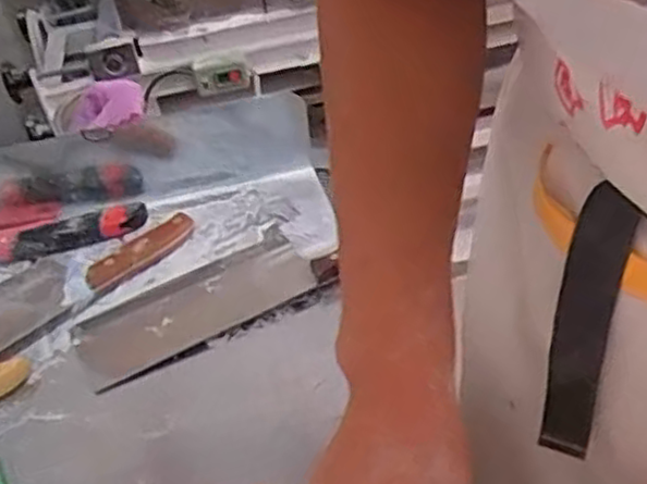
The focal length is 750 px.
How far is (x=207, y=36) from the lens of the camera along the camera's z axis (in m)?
1.572

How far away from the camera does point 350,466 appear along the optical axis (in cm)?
35.9

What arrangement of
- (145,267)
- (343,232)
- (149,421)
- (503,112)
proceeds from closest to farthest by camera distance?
(343,232)
(503,112)
(149,421)
(145,267)

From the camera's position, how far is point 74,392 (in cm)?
59.8

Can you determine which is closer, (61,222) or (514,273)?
(514,273)

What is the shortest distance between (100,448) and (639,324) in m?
0.379

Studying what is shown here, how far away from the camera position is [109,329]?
0.659 metres

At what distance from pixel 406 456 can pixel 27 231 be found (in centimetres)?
56.3

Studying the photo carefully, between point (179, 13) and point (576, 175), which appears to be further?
point (179, 13)

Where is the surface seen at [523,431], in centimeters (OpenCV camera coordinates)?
(16.0, 15.2, 58.9)

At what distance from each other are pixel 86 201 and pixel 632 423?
0.598m

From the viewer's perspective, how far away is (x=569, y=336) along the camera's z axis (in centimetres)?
42.6

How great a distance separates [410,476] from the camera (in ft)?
1.140

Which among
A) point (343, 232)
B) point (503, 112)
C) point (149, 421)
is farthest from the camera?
point (149, 421)

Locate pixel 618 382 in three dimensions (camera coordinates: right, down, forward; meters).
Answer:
(0.167, 0.080, 0.417)

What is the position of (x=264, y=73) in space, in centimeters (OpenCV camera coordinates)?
(-12.4, -35.2, 161.5)

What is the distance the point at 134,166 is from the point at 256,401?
37.2 cm

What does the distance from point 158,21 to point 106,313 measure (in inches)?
40.40

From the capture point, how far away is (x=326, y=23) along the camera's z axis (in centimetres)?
41.0

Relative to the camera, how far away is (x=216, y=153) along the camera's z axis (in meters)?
0.863

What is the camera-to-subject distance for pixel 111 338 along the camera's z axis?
650 millimetres

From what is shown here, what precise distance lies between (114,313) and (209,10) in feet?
3.534

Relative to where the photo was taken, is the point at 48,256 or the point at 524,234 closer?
the point at 524,234
